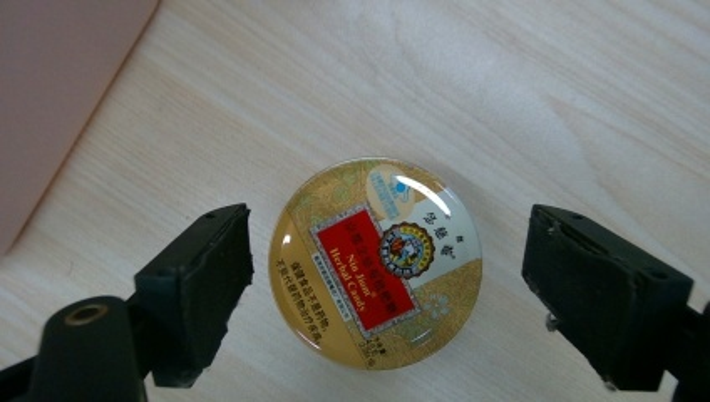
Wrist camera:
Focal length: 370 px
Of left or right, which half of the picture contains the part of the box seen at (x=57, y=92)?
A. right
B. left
B. left
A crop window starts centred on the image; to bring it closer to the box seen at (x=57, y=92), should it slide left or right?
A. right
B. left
B. left
